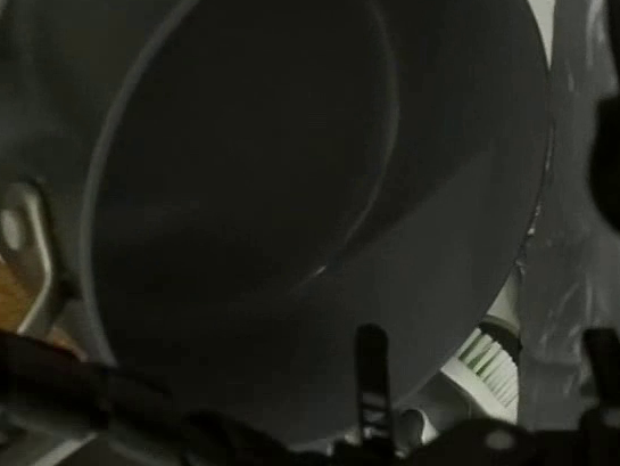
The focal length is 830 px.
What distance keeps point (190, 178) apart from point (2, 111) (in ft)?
0.29

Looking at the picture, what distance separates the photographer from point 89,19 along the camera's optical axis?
0.716 feet

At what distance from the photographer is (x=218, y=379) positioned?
31.1 cm

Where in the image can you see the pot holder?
(571, 269)

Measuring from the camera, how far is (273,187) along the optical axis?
33.3 cm

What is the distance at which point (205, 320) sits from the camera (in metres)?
0.33

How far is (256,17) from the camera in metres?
0.30

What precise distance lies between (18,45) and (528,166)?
0.528 ft

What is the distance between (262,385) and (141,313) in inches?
2.00

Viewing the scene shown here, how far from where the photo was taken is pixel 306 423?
293 mm

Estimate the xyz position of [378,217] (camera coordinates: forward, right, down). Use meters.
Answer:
(0.344, 0.028, -0.007)

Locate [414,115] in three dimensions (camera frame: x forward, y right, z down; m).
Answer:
(0.329, 0.041, -0.046)

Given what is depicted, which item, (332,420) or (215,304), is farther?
(215,304)

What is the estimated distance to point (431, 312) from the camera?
31.3 cm

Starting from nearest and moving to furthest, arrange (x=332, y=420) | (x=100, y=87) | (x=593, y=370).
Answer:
(x=593, y=370) → (x=100, y=87) → (x=332, y=420)

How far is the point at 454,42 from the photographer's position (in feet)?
0.97

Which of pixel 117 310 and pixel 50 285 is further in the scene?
pixel 117 310

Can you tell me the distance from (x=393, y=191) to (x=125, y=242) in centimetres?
10.3
